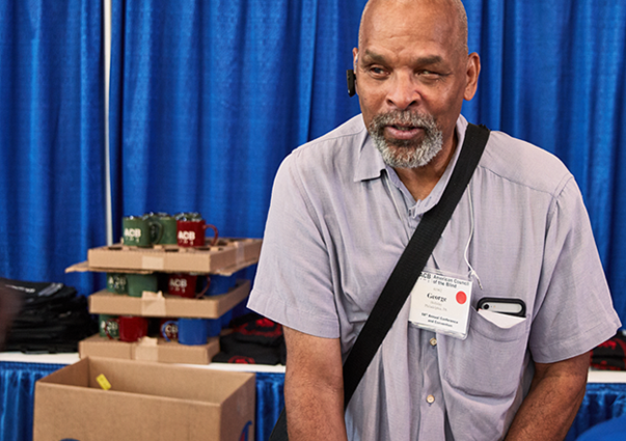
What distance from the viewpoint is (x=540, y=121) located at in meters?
3.32

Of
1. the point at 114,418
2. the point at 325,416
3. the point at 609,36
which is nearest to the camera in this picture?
the point at 325,416

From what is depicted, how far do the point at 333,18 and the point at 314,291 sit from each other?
2.10 metres

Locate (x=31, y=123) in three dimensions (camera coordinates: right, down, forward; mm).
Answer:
(-1193, -411, 3546)

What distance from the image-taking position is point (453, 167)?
1.55m

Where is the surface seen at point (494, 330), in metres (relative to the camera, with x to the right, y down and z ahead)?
(0.34, 0.20, 1.48)

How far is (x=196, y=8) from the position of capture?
11.3 ft

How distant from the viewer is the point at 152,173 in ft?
11.7

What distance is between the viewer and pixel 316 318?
1.50 meters

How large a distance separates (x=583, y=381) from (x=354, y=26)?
2.18m

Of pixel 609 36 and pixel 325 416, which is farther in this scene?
pixel 609 36

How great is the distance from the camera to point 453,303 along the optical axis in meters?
1.46

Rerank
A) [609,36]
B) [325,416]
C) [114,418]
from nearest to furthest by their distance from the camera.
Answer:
1. [325,416]
2. [114,418]
3. [609,36]

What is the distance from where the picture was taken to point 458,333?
146 cm

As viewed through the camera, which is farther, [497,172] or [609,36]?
[609,36]

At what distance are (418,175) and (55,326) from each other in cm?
195

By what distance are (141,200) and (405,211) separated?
7.11 ft

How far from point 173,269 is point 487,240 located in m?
1.59

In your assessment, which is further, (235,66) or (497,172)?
(235,66)

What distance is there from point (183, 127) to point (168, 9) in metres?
0.50

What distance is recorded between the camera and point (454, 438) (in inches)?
59.7

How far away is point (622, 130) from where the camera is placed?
330cm

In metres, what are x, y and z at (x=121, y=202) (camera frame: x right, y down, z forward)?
(-0.82, -0.08, 3.57)
